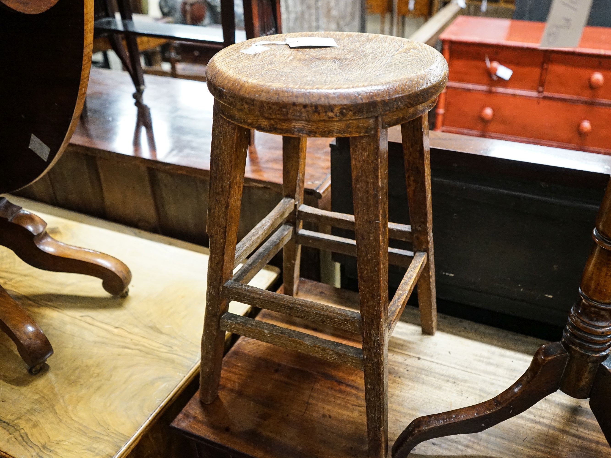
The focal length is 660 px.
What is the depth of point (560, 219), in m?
1.13
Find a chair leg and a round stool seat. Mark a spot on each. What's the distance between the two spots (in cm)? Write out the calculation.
Chair leg: at (221, 239), depth ≈ 99.6 cm
Round stool seat: at (327, 83), depth ≈ 87.4 cm
Offset in the image plane ≈ 26.7 cm
Depth offset = 99.6 − 87.4 = 12.2 cm
Total distance = √(offset in the image plane² + depth offset²) = √(26.7² + 12.2²) = 29.4 cm
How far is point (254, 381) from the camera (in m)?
1.16
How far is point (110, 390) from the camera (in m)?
1.14
